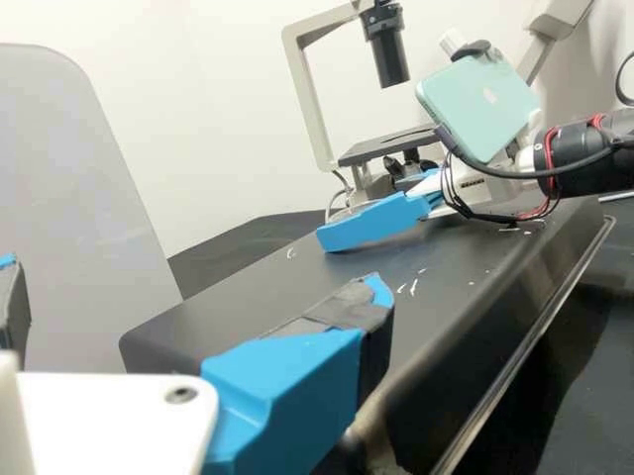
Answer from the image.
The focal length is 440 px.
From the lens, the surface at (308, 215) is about 117.0 centimeters away.
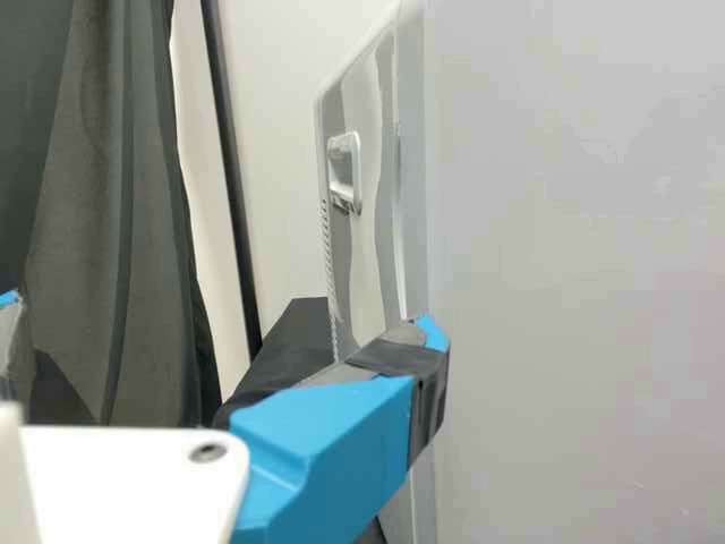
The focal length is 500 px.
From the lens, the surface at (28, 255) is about 59.4 centimeters away.
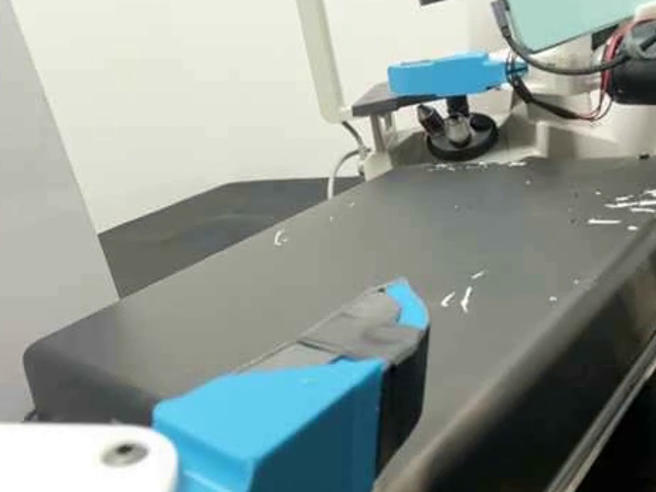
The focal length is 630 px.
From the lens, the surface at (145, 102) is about 123.5 centimeters away.
